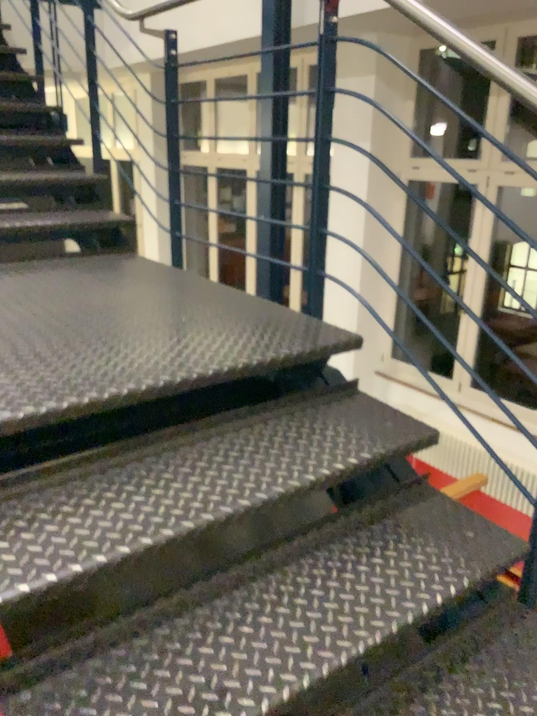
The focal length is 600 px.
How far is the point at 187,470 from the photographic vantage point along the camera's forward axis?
4.44ft

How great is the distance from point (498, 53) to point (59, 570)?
4.56 metres

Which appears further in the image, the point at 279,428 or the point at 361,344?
the point at 361,344

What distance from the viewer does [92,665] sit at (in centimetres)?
105

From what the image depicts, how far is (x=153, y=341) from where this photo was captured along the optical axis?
1.65 m

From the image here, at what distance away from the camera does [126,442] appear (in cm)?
153

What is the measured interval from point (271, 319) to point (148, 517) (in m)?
0.85

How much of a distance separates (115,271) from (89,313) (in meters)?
0.65

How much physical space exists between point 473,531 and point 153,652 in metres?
0.80

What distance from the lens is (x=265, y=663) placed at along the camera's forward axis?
1.06 m

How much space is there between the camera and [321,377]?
1.80 metres

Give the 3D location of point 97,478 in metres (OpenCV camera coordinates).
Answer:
(-0.37, 0.28, 1.31)

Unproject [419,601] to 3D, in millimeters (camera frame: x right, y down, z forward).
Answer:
(310, 513, 1230)

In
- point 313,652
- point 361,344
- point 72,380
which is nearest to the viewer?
point 313,652

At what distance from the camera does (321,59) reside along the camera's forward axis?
5.91 feet

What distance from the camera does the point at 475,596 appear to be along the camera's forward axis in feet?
4.82

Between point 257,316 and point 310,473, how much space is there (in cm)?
66

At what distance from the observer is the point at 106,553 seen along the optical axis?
109 centimetres

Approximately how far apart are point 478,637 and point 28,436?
1160 mm

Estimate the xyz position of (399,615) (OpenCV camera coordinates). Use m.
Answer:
(0.26, 0.52, 1.19)

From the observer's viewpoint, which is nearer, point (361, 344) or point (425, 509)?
point (425, 509)

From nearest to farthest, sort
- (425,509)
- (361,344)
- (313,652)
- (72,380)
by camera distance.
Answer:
1. (313,652)
2. (72,380)
3. (425,509)
4. (361,344)
